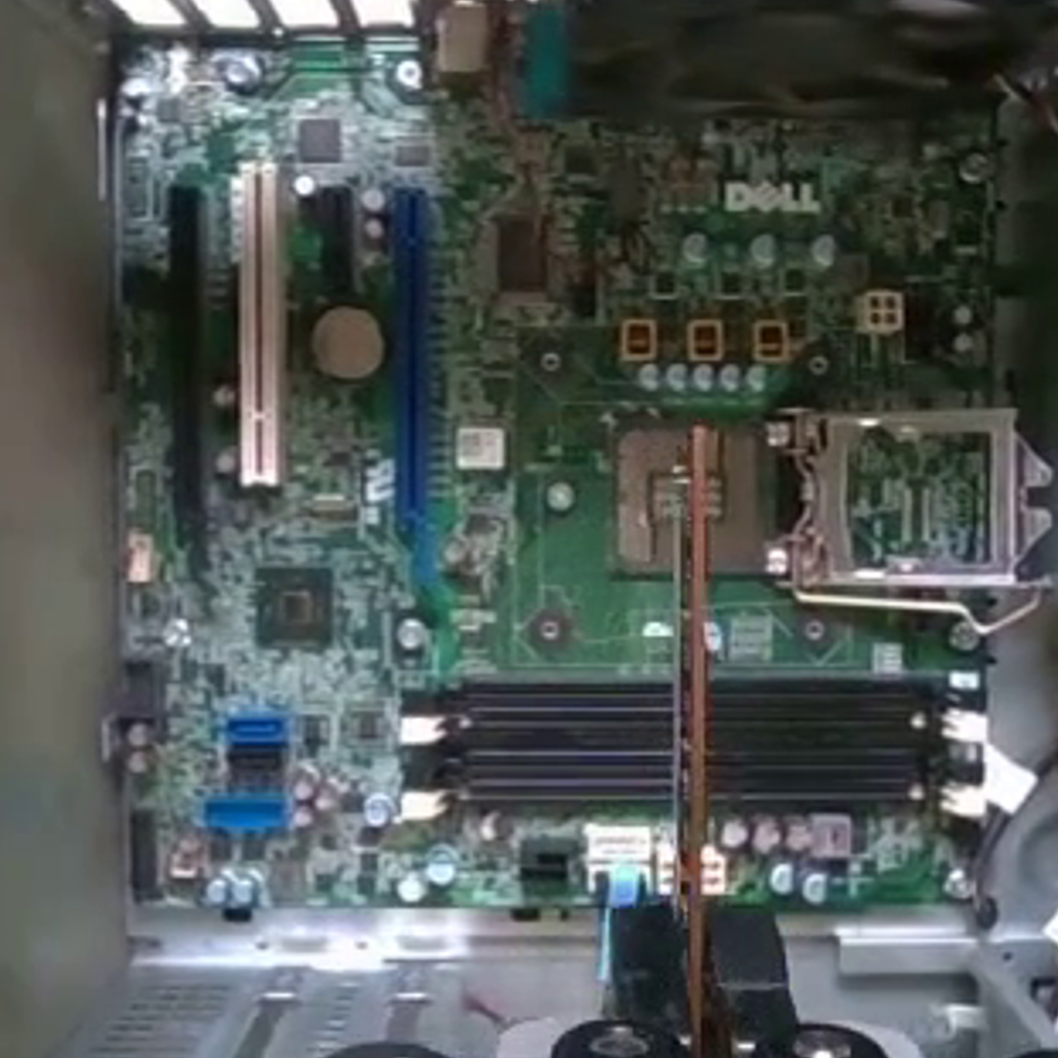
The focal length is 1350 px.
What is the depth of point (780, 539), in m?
0.377
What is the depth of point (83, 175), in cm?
35.3
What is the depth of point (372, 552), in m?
0.377
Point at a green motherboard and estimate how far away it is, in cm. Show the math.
Pixel: (430, 321)
Opposite edges: (557, 120), (557, 903)
Size in pixels = 903 − 120 = 783 px
Physical size ≈ 22.0 cm
Depth = focal length × physical size / size in pixels = 1350 × 22.0 / 783 = 37.9 cm
